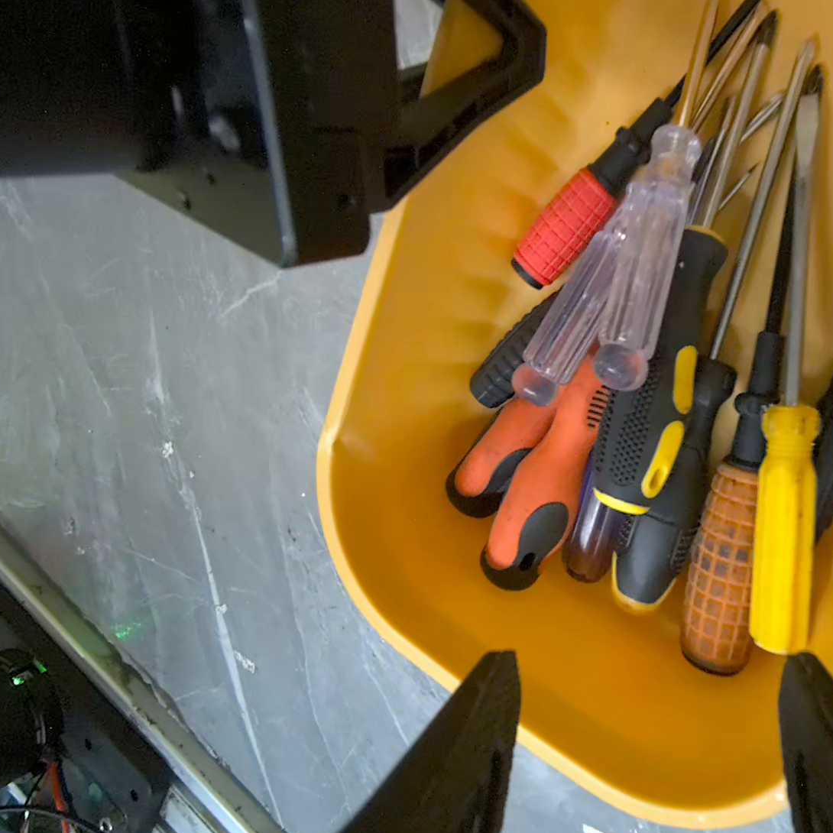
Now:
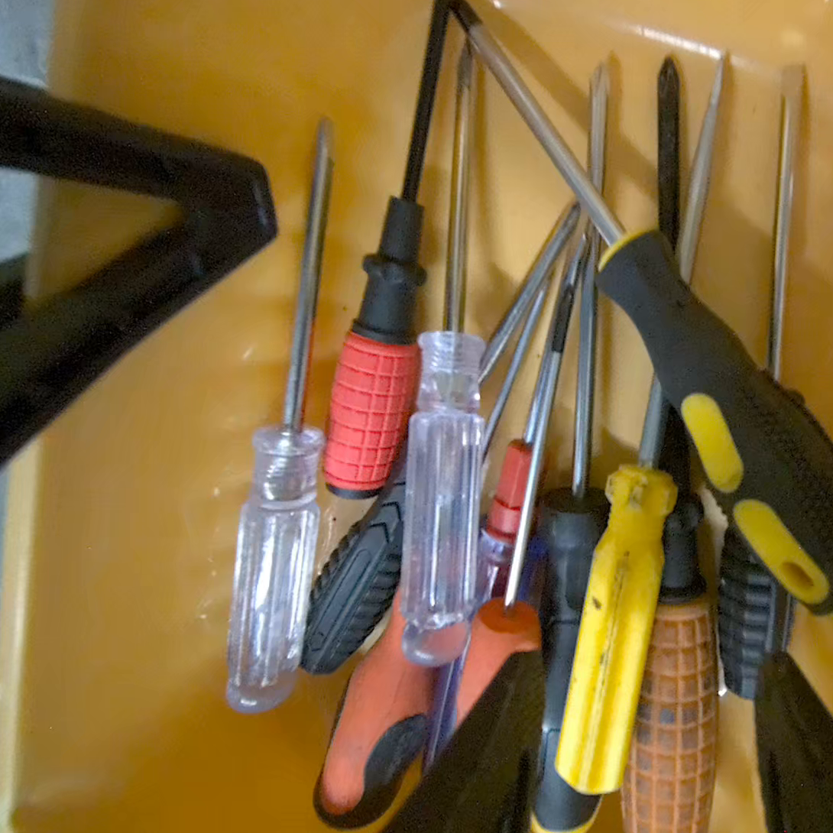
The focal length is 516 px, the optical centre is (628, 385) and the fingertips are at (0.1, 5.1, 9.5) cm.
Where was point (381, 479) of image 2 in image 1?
[553, 280]
